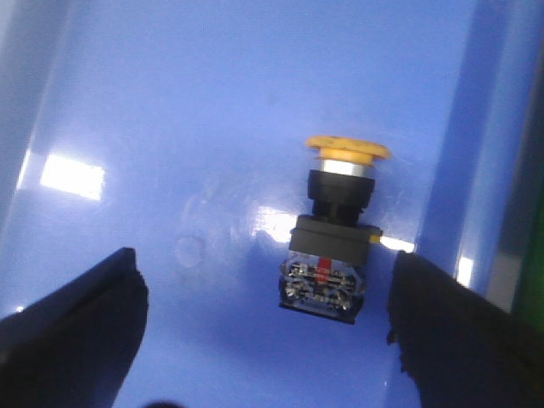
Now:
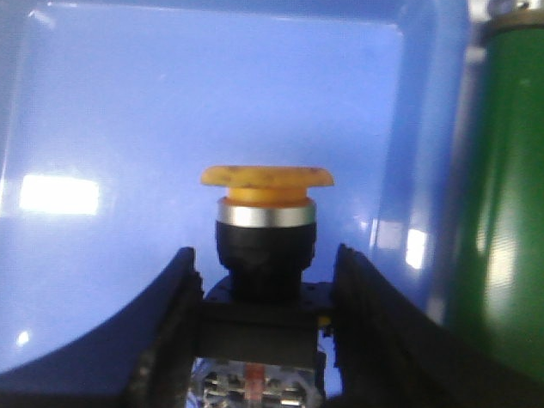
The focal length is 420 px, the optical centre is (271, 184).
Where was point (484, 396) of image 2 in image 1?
on the gripper
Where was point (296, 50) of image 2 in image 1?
out of view
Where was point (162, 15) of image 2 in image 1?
out of view
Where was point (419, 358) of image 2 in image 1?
on the gripper
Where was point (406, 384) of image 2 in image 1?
on the gripper
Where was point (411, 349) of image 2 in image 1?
on the gripper
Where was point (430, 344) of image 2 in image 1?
on the gripper
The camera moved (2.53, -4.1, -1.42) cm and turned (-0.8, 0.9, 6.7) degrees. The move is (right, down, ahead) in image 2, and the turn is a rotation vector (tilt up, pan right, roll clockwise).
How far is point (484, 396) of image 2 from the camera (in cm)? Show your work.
Match in image 1: it moves with the camera, so can't triangulate
Estimated depth: about 6.1 cm
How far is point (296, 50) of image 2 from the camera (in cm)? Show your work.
Match in image 1: out of view, so can't triangulate
Estimated depth: about 23.1 cm
